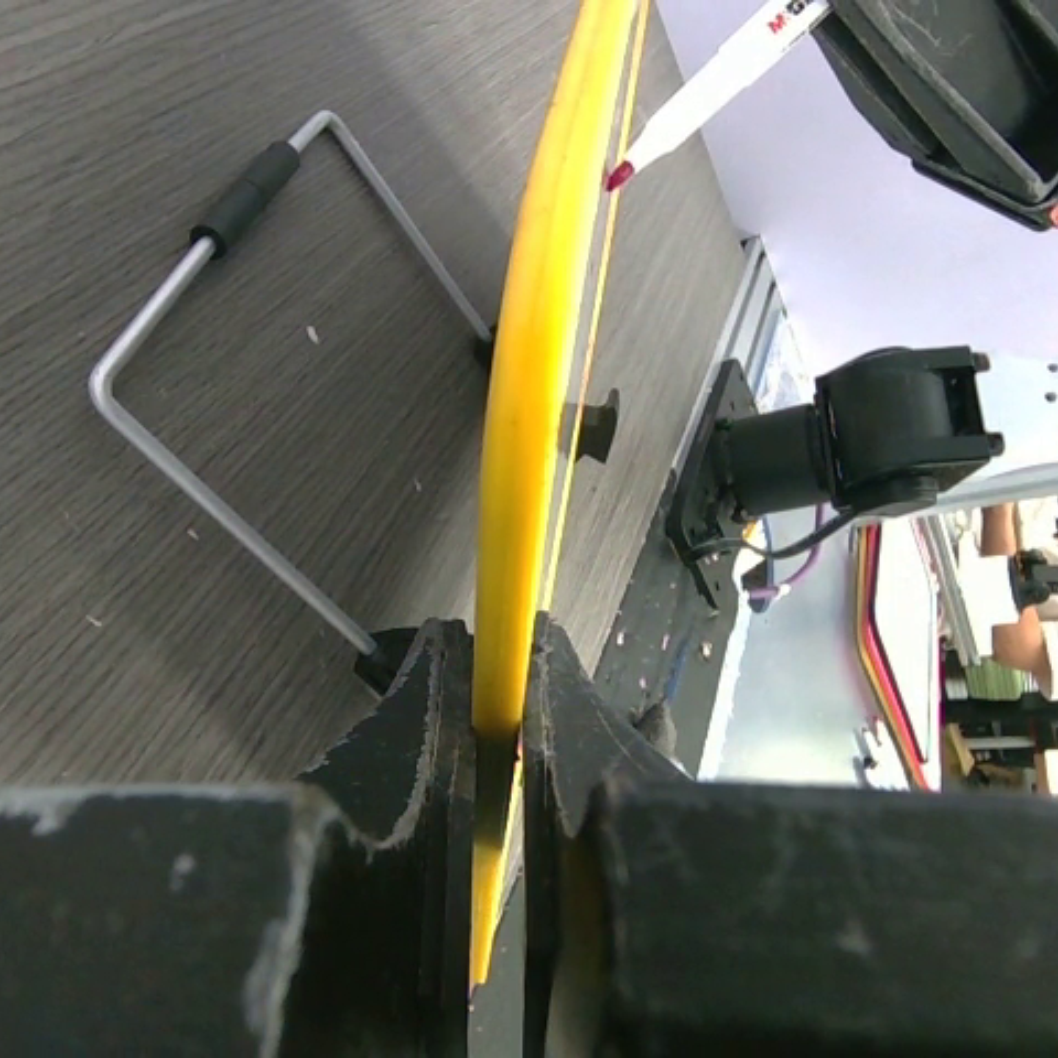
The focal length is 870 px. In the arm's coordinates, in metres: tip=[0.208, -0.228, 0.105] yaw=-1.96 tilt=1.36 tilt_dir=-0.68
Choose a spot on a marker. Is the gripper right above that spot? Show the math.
Marker: at (741, 56)
Where the gripper would land: (155, 691)
Offset right in the picture ≈ 0.028 m
Offset up in the picture ≈ 0.127 m
Picture right, in the arm's axes = (cos(yaw), sin(yaw)) = (cos(-1.96), sin(-1.96)) = (-0.379, -0.925)
Picture up, in the arm's axes = (-sin(yaw), cos(yaw)) = (0.925, -0.379)
Move = offset right × picture right + offset up × picture up = 0.028 × (-0.379, -0.925) + 0.127 × (0.925, -0.379) = (0.107, -0.074) m
Goal = tip + move = (0.208, -0.228) + (0.107, -0.074) = (0.315, -0.302) m
Length of the move = √(0.107² + (-0.074)²) = 0.130 m
Lined up (within 0.02 m)? 0.130 ≥ 0.02, so no
